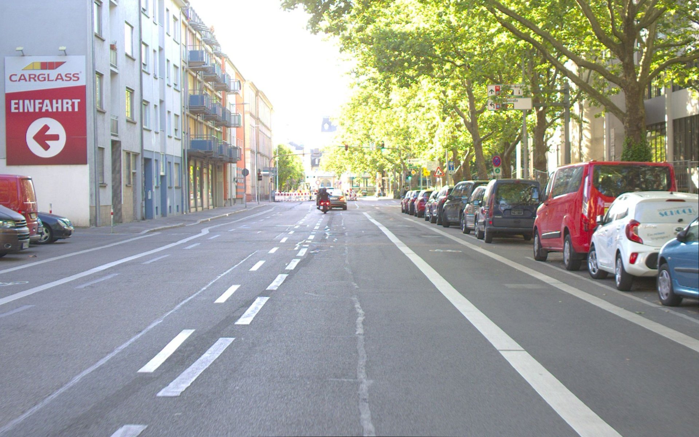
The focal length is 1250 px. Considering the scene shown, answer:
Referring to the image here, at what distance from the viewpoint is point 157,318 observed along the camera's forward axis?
1373 cm

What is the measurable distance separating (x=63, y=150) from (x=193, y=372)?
124 ft

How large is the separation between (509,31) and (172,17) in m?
26.3

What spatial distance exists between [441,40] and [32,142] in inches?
657

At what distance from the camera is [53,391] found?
9078 mm

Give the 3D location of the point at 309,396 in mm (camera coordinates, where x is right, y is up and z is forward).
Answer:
(-266, -1303, 8955)

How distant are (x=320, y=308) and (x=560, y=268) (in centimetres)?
805

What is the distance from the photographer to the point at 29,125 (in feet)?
152

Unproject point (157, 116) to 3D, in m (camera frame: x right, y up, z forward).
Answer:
(-9.11, 4.62, 59.77)

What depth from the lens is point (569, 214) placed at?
940 inches

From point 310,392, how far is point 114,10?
42470mm

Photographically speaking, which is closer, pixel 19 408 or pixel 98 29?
pixel 19 408

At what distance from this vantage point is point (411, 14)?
188 ft

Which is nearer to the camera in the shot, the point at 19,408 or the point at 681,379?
the point at 19,408

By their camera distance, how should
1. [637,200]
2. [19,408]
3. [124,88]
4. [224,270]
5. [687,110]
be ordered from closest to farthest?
[19,408] → [637,200] → [224,270] → [124,88] → [687,110]

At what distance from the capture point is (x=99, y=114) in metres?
46.4

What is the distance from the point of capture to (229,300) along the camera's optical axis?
1551cm

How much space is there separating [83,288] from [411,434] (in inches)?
441

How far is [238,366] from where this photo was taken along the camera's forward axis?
10.2 meters

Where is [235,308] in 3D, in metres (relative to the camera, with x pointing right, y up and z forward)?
(-1.30, -1.09, 14.51)

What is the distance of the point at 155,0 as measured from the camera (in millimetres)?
61372

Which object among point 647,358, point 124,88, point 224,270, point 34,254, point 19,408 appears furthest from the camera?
point 124,88
